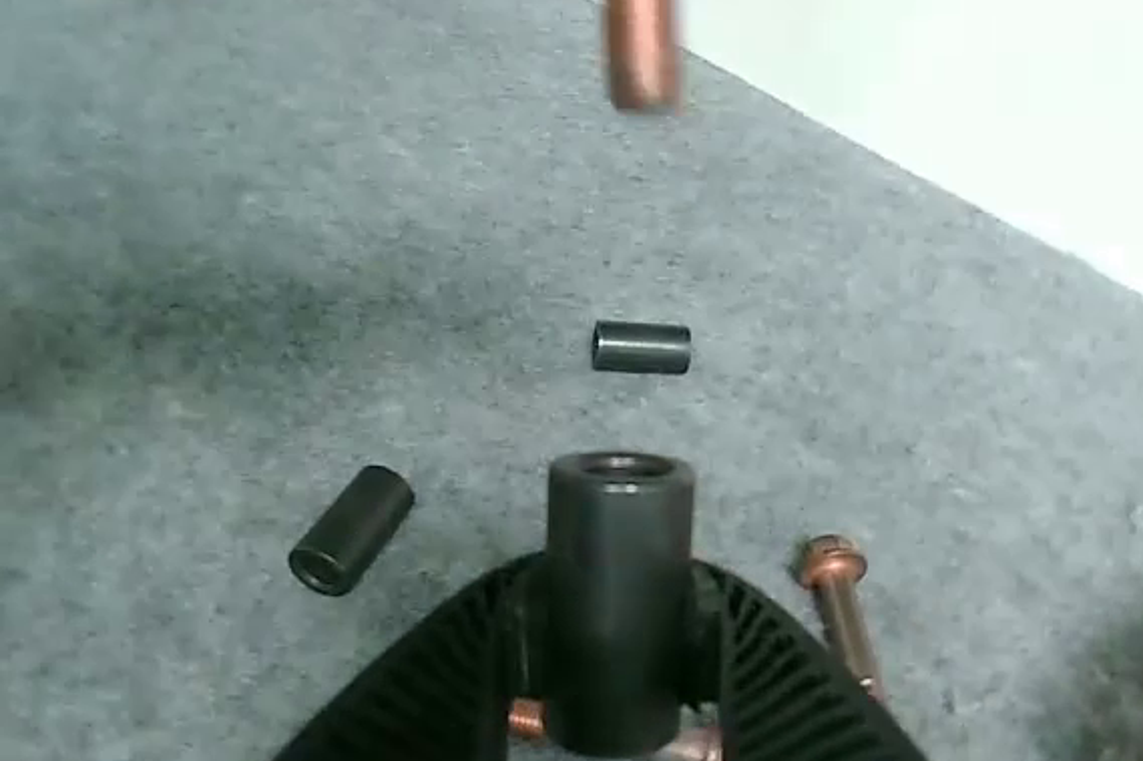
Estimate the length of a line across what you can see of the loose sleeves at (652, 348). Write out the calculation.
Physical size ≈ 3.6 cm
Edge pixels: (591, 344), (691, 351)
Size in the image = √((691 - 591)² + (351 - 344)²) = 100 px
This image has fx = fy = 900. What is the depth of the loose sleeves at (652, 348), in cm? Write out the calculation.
Depth = focal length × physical size / size in the image = 900 × 3.6 / 100 = 32.4 cm
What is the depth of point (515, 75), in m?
0.514
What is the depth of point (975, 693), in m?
0.247
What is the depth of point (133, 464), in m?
0.251
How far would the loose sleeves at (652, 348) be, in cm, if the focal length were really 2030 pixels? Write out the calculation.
Depth = focal length × physical size / size in the image = 2030 × 3.6 / 100 = 73.1 cm
